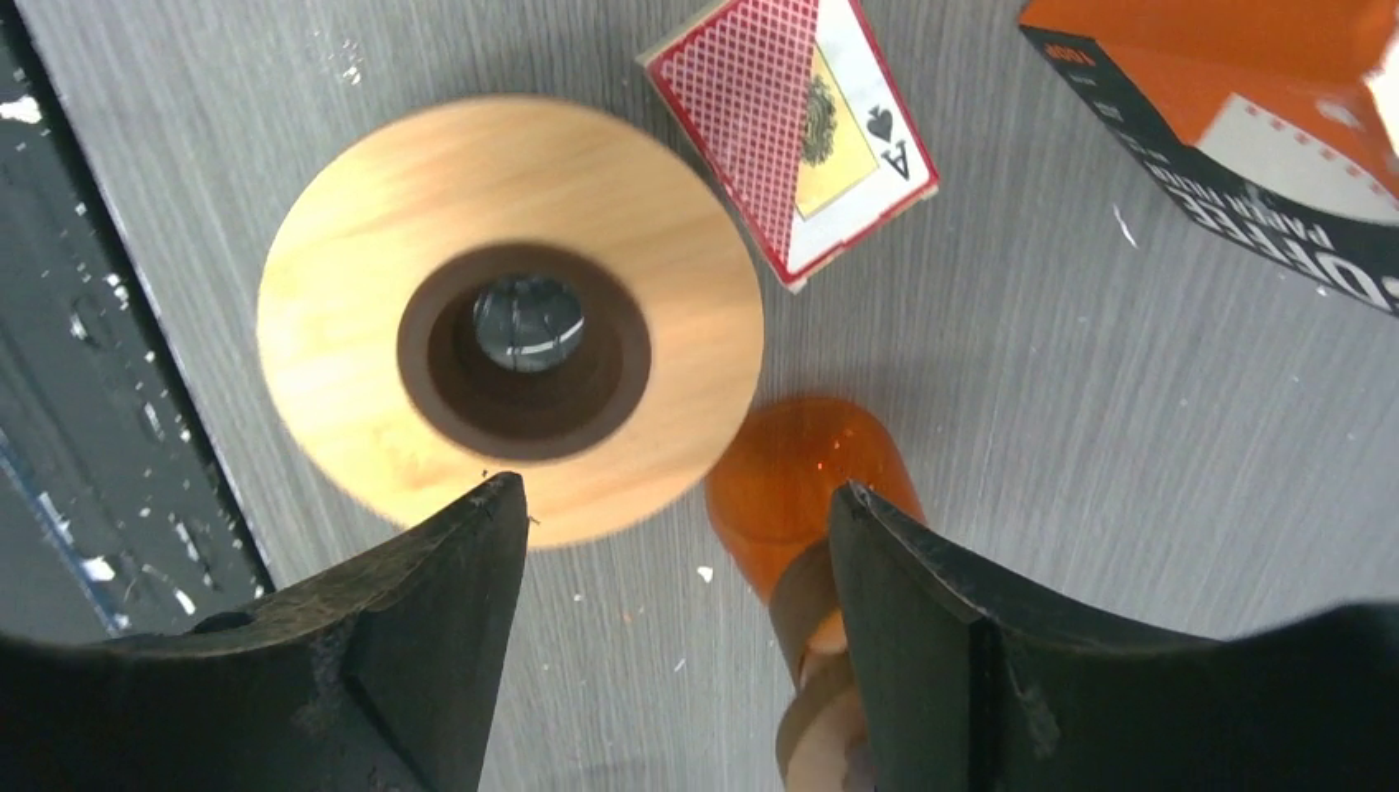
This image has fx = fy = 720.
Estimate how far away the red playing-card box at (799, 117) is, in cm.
22.7
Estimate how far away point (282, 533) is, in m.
0.296
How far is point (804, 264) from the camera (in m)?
0.257
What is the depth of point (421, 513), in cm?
19.2
